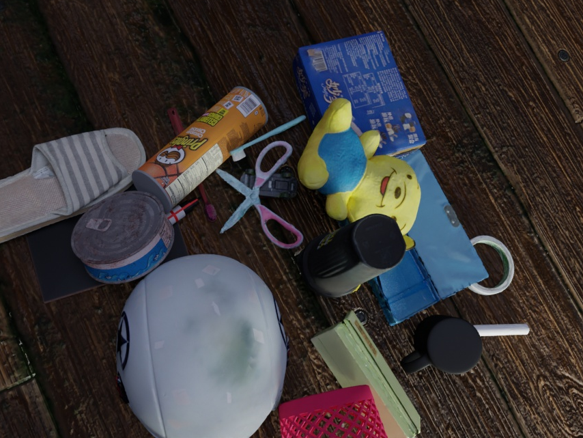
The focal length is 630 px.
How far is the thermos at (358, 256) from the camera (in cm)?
85.7
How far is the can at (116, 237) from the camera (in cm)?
84.5
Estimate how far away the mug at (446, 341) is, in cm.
91.2
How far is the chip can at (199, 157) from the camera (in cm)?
91.9
